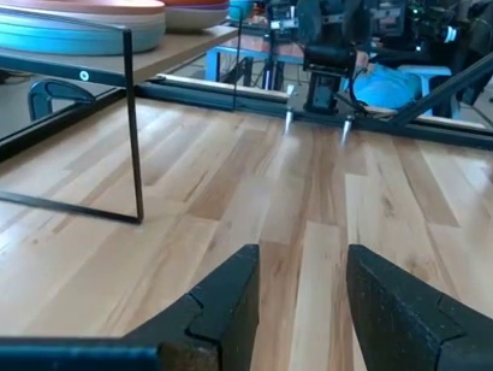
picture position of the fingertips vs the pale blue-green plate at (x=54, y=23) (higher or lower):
Lower.
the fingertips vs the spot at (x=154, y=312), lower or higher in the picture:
Higher.
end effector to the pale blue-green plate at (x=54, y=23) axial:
24.4 centimeters.
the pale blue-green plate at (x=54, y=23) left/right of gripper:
Left.
